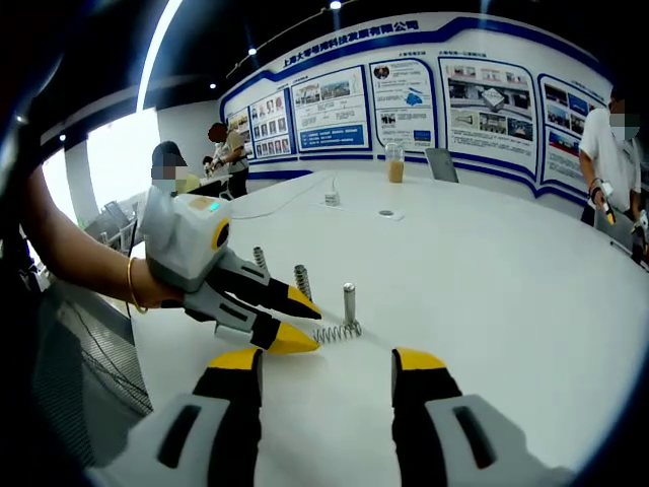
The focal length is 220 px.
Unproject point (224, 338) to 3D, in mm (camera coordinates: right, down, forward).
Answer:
(-127, 107, 224)

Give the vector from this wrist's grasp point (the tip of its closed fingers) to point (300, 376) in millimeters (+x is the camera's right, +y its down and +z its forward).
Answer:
(-30, 60, 54)

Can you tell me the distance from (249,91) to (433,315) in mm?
4209

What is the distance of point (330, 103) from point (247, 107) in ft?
6.25

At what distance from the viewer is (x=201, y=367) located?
0.598ft

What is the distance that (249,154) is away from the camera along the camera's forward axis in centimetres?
366.7

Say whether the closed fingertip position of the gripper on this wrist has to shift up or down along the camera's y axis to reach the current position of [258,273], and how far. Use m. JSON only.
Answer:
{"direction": "up", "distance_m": 0.038}

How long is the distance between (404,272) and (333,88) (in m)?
2.66

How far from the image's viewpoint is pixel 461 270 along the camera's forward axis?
0.29m

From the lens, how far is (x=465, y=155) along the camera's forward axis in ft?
5.17

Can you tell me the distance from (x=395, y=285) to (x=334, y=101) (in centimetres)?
263.3

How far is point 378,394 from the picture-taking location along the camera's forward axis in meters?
0.15

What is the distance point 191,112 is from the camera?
318.4 centimetres

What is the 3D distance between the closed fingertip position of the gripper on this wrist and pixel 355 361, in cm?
8.4

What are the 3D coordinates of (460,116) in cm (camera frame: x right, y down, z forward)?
(123.5, -125.3, 140.3)

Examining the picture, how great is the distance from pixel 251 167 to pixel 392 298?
13.973 ft

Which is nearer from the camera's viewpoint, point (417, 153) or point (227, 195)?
point (417, 153)

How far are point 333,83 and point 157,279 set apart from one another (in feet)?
9.12

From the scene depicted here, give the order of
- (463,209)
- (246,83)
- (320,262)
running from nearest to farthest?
1. (320,262)
2. (463,209)
3. (246,83)

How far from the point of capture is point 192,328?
236 millimetres

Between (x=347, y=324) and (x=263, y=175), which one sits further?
(x=263, y=175)

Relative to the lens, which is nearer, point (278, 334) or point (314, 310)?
point (278, 334)

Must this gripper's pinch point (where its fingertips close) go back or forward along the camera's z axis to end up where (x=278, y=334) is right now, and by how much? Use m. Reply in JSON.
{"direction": "forward", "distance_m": 0.048}

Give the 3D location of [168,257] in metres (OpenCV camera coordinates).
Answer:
(-0.114, 0.005, 0.122)

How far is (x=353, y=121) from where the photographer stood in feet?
7.05

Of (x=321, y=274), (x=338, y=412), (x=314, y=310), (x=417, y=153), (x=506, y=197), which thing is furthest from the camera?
(x=417, y=153)

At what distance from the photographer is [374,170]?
7.656ft
